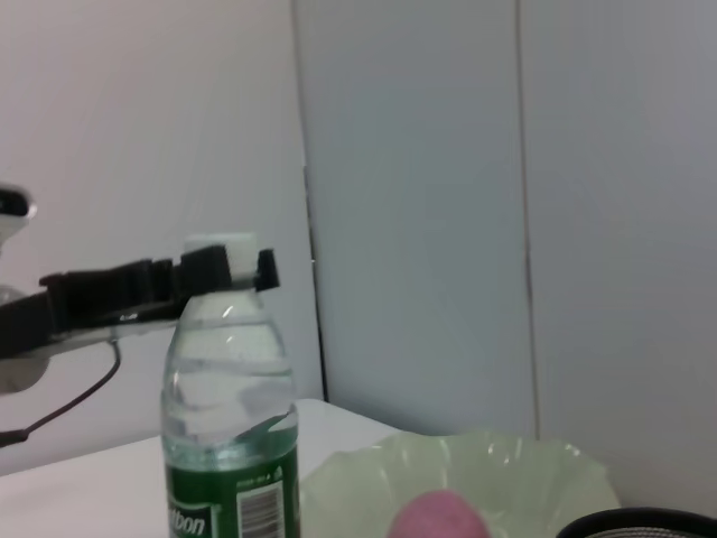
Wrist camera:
Query: Tell me how far into the scene the peach near column 439, row 519 sits, measured from the camera. Measure in cm.
Result: 41.6
Query: Can you tell how far the fruit plate near column 504, row 472 is from the camera (cm)?
Result: 53.4
Query: Where along the depth axis is the spot at pixel column 338, row 139, counting from the camera (cm)?
Result: 79.4
Query: What's the depth to the spot at pixel column 380, row 117 (cm)?
Result: 71.9
Query: how far away is the spot at pixel column 164, row 151 from the camera in this shot
Measure in cm.
Result: 77.9
Query: Report the depth value at the spot at pixel column 407, row 352. Measure in cm.
Result: 74.8
